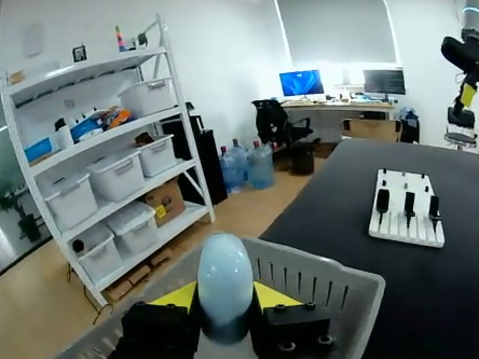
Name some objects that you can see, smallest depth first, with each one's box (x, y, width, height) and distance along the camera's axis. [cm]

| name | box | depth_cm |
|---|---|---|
| blue box | [25, 137, 28, 26] | 96.6 |
| white plastic storage bin | [45, 174, 53, 56] | 105.2 |
| white storage shelf | [6, 47, 159, 61] | 110.1 |
| white storage shelf | [30, 108, 150, 69] | 112.4 |
| white plastic storage bin | [88, 149, 58, 53] | 120.9 |
| white storage shelf | [63, 160, 132, 83] | 122.4 |
| white plastic storage bin | [79, 223, 43, 62] | 126.6 |
| white plastic storage bin | [120, 78, 56, 40] | 131.3 |
| white plastic storage bin | [106, 202, 52, 52] | 138.5 |
| white plastic storage bin | [139, 135, 38, 42] | 150.6 |
| cardboard box | [145, 179, 41, 48] | 174.1 |
| white storage shelf | [93, 202, 115, 92] | 186.0 |
| computer monitor | [364, 69, 42, 26] | 193.1 |
| black trash can | [289, 142, 25, 34] | 230.7 |
| black office chair | [252, 99, 61, 49] | 232.5 |
| computer monitor | [279, 70, 46, 27] | 277.5 |

